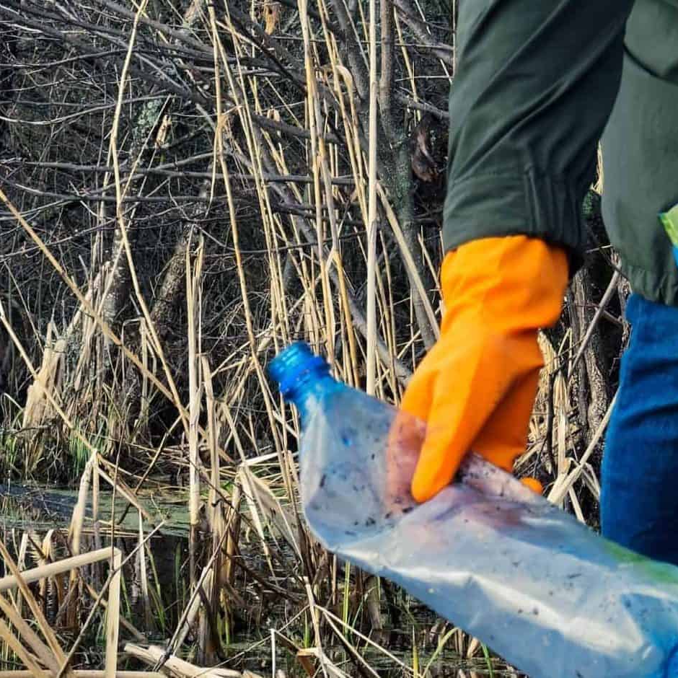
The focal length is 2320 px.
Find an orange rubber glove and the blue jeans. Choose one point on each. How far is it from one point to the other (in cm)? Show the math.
Orange rubber glove: pixel (485, 354), depth ≈ 171.3 cm
Blue jeans: pixel (669, 442), depth ≈ 177.9 cm
Difference across the image ≈ 15.5 cm
Depth difference = 177.9 − 171.3 = 6.6 cm
Distance = √(difference across the image² + depth difference²) = √(15.5² + 6.6²) = 16.8 cm
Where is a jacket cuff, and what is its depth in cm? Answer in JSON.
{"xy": [515, 210], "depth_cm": 171.6}
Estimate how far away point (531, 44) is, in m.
1.719
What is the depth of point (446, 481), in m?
1.697
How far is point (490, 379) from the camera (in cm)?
171.6
